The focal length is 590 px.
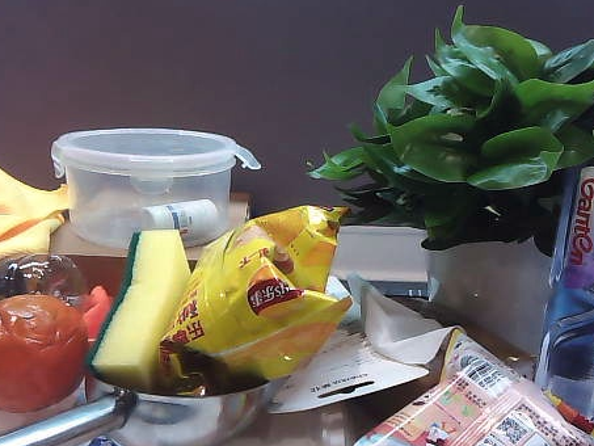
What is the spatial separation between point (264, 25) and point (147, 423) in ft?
1.65

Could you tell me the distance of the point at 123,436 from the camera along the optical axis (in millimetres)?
317

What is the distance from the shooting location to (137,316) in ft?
1.11

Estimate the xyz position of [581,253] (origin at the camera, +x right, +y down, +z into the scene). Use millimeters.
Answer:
(175, 19, 365)

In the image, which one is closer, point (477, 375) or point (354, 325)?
point (477, 375)

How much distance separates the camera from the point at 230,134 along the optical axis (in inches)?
28.85

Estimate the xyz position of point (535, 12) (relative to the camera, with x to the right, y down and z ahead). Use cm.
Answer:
(26.0, -22.8, 66.2)

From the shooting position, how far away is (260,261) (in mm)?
325

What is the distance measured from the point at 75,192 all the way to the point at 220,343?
27.2 cm

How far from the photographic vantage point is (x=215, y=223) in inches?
21.87

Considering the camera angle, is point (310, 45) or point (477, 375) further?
point (310, 45)

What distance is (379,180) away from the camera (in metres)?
0.44

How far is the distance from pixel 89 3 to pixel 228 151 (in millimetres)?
305

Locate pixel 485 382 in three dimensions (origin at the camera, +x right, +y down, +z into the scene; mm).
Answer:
(100, 84, 311)

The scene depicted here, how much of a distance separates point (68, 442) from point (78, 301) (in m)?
0.20

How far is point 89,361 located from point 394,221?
226mm

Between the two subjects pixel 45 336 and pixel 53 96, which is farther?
pixel 53 96

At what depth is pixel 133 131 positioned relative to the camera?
23.94 inches

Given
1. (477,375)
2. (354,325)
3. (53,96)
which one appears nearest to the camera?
(477,375)

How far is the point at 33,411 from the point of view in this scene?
14.54 inches

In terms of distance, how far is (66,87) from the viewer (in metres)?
0.74

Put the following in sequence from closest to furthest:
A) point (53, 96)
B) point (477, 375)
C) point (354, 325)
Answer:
point (477, 375) → point (354, 325) → point (53, 96)
